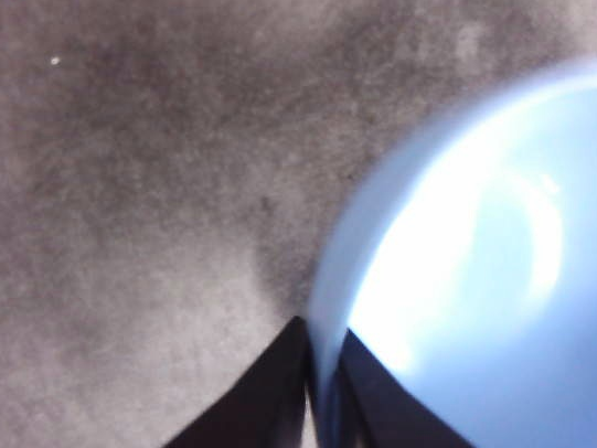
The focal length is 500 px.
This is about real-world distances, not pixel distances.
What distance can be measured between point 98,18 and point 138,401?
0.104 meters

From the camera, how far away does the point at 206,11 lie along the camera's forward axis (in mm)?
130

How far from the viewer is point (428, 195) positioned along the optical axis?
14.7cm

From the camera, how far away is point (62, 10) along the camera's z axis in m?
0.118

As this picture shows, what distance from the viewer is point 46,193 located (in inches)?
4.97

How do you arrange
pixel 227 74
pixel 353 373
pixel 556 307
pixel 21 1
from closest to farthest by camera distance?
1. pixel 353 373
2. pixel 21 1
3. pixel 227 74
4. pixel 556 307

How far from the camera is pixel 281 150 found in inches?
5.75

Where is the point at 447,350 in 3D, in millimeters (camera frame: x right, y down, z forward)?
(46, 39, 155)

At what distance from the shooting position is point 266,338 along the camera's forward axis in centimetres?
15.8

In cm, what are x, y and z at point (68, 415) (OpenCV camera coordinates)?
(-6.2, 5.2, 14.1)

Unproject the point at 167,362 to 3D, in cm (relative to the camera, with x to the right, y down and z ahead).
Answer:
(-3.8, 4.0, 14.8)

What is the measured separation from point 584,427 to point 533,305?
3.7 centimetres

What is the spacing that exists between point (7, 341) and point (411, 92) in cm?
13.3

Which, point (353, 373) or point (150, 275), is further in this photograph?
point (150, 275)

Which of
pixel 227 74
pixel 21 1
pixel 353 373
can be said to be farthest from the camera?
pixel 227 74

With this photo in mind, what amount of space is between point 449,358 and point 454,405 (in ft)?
0.045

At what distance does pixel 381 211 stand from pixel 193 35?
6.8 cm

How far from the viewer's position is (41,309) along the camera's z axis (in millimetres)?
132

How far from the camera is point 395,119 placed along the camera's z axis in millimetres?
157

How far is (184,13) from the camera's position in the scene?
0.128 meters

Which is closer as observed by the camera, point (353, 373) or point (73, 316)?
point (353, 373)

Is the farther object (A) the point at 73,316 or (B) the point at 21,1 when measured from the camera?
(A) the point at 73,316

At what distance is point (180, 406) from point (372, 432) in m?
0.094
